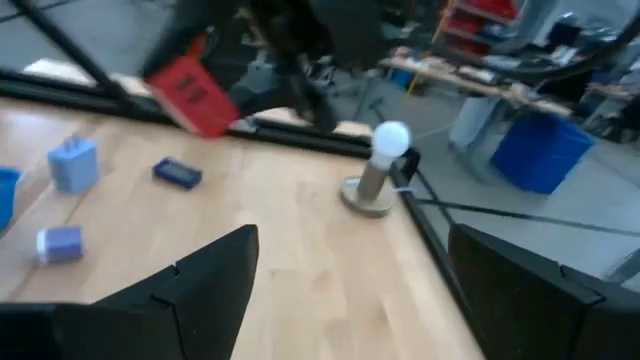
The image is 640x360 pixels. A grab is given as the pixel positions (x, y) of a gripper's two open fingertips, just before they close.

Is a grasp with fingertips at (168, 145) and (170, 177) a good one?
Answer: No

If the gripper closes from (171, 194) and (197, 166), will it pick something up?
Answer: Yes

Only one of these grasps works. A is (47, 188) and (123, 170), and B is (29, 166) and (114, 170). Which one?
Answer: B

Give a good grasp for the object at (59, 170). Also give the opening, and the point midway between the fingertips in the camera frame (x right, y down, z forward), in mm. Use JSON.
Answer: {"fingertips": [[43, 176], [104, 158]], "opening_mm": 71, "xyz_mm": [-315, -18, 409]}

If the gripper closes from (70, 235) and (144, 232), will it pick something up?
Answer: No

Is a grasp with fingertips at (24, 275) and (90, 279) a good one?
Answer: No

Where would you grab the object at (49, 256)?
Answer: [[18, 253], [105, 247]]

